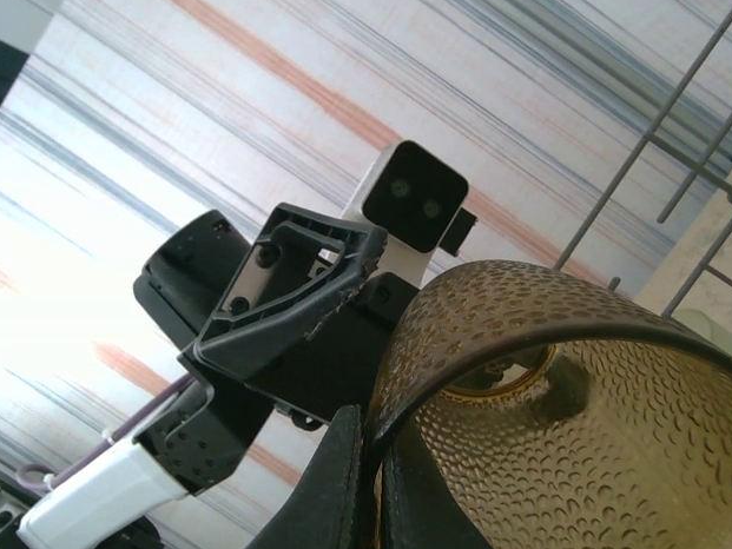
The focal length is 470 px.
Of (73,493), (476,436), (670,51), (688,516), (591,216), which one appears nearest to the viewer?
(688,516)

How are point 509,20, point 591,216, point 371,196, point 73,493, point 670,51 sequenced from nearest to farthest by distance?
point 371,196
point 591,216
point 73,493
point 670,51
point 509,20

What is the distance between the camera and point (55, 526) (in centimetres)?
35.5

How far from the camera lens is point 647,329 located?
0.072 m

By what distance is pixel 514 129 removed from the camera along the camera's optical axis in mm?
682

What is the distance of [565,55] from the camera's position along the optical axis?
656 mm

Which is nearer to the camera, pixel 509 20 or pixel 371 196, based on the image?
pixel 371 196

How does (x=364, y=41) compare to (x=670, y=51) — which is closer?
(x=670, y=51)

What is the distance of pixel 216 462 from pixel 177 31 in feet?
2.142

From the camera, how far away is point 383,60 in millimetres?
682

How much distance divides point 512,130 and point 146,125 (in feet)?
1.808

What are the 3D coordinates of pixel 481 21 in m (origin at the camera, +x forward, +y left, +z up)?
(0.668, -0.168, 0.367)

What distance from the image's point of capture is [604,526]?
0.352 feet

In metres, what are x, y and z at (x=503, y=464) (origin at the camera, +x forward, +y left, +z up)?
(0.126, -0.038, -0.052)

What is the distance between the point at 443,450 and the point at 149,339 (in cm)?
71.3

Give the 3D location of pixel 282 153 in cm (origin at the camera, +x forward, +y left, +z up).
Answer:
(70.3, 12.7, 18.3)

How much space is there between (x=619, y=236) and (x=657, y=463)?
2.184 feet

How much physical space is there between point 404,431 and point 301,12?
29.16 inches

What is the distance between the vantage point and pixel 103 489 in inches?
13.01

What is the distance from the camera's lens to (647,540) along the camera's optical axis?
0.102 metres

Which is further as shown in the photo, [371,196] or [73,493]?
[73,493]

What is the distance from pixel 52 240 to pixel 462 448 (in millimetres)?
798

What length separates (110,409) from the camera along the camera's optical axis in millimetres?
750
